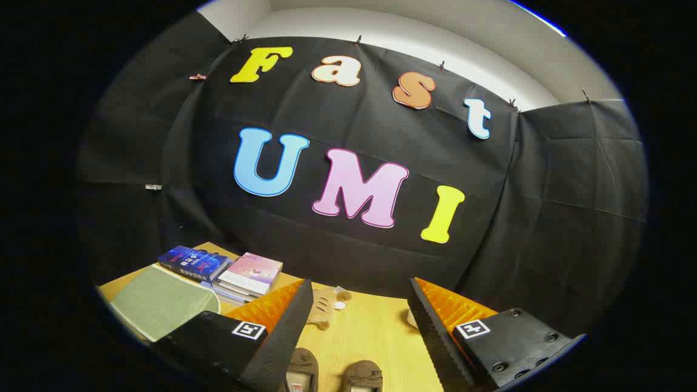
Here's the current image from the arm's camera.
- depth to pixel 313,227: 0.82 m
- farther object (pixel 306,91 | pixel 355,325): Pixel 306,91
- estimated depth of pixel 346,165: 0.82 m
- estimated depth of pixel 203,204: 0.85 m
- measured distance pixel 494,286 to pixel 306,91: 1.45 m
